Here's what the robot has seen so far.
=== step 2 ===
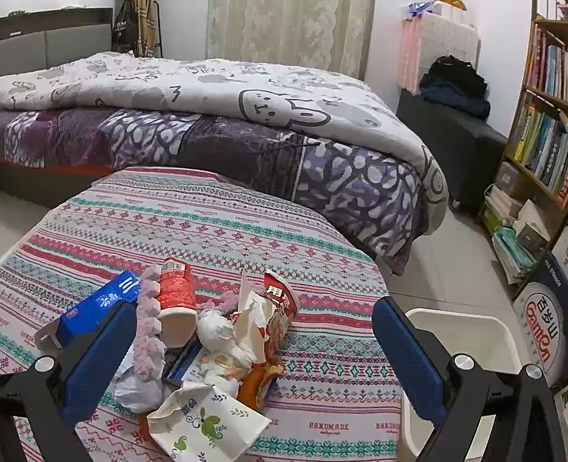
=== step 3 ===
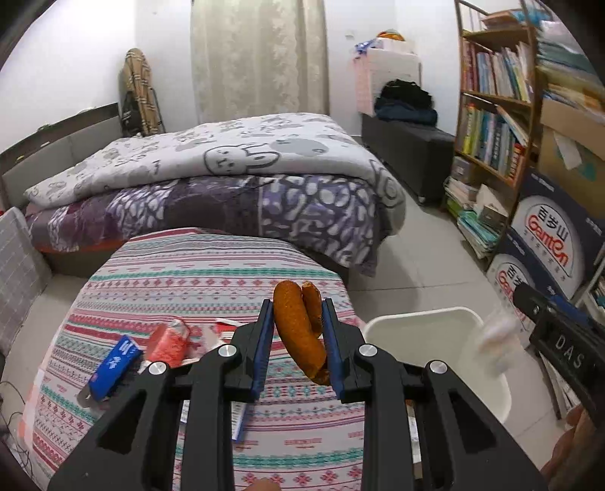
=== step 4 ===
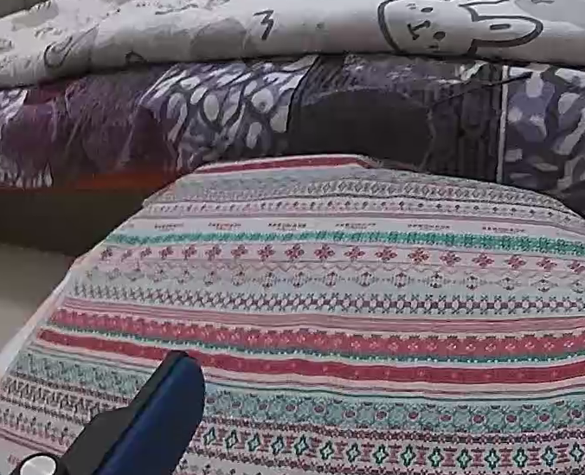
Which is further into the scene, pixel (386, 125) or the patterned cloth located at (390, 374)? Pixel (386, 125)
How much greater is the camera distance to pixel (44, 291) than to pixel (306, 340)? 617 mm
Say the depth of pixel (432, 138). 595 mm
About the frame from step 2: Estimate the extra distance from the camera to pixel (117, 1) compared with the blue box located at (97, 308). 1364 mm
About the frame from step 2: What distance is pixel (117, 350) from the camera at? 85 mm
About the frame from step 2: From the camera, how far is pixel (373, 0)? 1771 mm
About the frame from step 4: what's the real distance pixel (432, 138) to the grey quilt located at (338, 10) 244 mm
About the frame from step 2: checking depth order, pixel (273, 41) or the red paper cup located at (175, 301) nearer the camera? The red paper cup located at (175, 301)
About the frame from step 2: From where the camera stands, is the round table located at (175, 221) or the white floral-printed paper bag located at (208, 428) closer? The white floral-printed paper bag
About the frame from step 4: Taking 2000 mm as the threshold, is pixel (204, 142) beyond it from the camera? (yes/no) No
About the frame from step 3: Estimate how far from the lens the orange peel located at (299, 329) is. 99 mm
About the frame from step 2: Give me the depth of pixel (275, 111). 608 mm
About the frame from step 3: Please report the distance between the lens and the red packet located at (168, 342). 249 mm
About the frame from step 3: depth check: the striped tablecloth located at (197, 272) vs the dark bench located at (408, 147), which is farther The dark bench
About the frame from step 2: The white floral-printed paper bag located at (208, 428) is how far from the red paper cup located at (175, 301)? 128 mm
